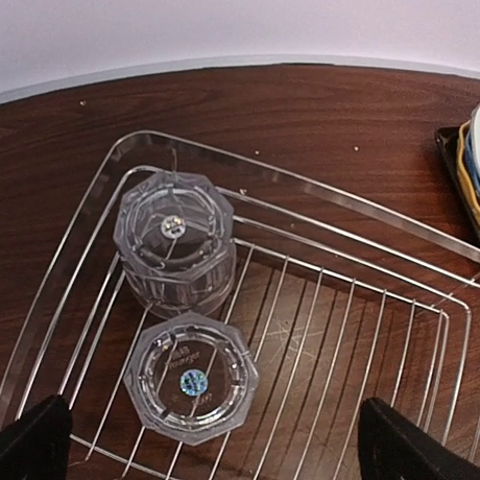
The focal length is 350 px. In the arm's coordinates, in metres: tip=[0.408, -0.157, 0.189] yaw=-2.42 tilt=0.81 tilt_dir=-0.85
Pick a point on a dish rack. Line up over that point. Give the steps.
Dish rack: pixel (355, 303)
Where the gripper would land: (213, 404)
Gap right in the picture ≈ 0.126 m
Gap up in the picture ≈ 0.073 m
Picture right, in the arm's axes = (cos(yaw), sin(yaw)) = (cos(-2.42), sin(-2.42)) = (-0.751, -0.661)
Picture up, in the arm's axes = (-sin(yaw), cos(yaw)) = (0.661, -0.751)
Move = gap right × picture right + gap up × picture up = 0.126 × (-0.751, -0.661) + 0.073 × (0.661, -0.751) = (-0.046, -0.138) m
Target = tip + move = (0.408, -0.157) + (-0.046, -0.138) = (0.362, -0.295) m
Distance to move = √((-0.046)² + (-0.138)²) = 0.145 m
Lined up already (within 0.02 m)? 0.145 ≥ 0.02, so no
